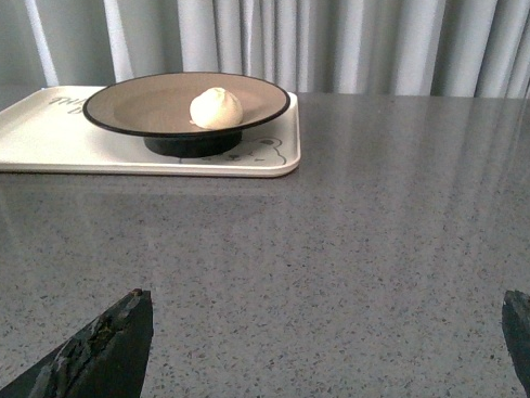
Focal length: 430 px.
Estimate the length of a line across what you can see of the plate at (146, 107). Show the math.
Actual size ≈ 19.9 cm
Opposite edges: (83, 114), (280, 114)
Size in the image = 280 - 83 = 197 px
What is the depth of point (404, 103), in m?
0.68
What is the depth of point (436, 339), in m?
0.26
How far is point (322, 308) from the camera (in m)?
0.28
